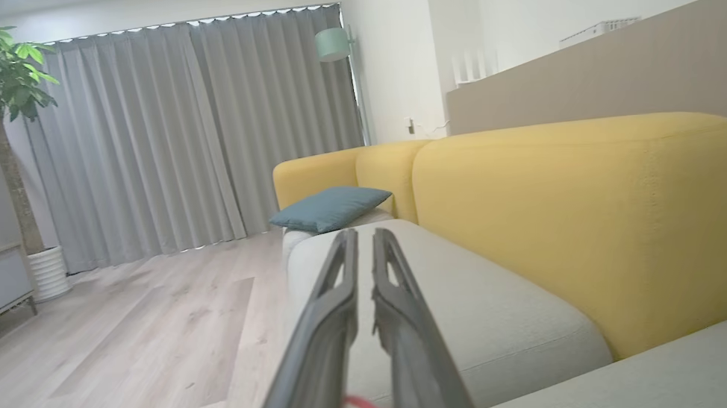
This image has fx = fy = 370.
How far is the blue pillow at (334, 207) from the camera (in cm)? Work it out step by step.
Physical size ≈ 50.0 cm
Opposite edges: (287, 228), (380, 189)
Size in pixels = √((380 − 287)² + (228 − 189)²) = 101 px
Depth = focal length × physical size ÷ size in pixels = 370 × 50.0 ÷ 101 = 183.2 cm
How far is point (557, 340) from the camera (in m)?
0.63
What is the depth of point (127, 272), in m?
3.05
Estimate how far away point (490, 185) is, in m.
1.02
